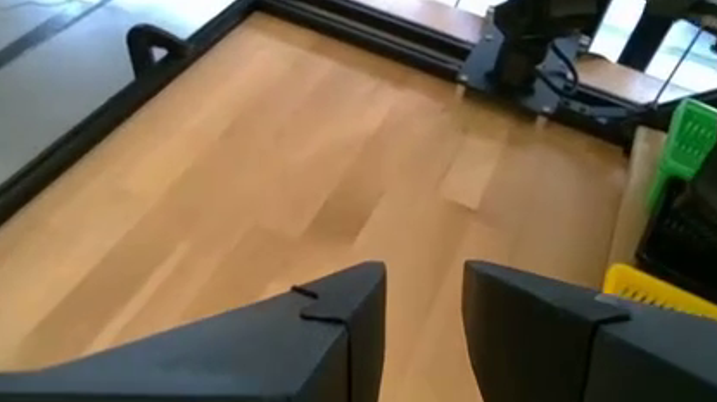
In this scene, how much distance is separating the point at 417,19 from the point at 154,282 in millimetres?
525

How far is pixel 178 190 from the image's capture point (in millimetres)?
578

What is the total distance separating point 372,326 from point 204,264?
1.548 feet

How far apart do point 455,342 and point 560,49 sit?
44.0 centimetres

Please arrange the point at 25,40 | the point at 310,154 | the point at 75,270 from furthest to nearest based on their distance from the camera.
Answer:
the point at 25,40, the point at 310,154, the point at 75,270

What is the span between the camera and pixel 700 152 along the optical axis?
533 mm

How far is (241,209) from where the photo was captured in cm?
56.9

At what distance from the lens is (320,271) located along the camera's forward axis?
20.91 inches

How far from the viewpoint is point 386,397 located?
456 millimetres

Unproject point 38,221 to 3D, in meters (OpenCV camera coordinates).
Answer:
(-0.301, 0.019, 0.533)

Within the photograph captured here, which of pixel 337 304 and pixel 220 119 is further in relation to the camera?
pixel 220 119

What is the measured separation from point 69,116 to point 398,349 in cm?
191.3

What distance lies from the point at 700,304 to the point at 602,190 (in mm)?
251

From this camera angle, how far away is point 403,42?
2.553ft

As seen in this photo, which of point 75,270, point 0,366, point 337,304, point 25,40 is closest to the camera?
point 337,304

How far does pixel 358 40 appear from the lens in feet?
2.534

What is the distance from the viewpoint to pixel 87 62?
87.78 inches

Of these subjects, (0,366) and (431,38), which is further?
(431,38)

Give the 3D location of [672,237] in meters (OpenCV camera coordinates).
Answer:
(0.268, 0.031, 0.468)

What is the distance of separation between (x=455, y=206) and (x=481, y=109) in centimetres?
17.8

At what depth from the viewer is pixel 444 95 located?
72.9cm

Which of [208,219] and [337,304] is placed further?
[208,219]

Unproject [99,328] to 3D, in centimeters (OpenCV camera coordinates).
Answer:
(-21.5, 10.6, 47.0)
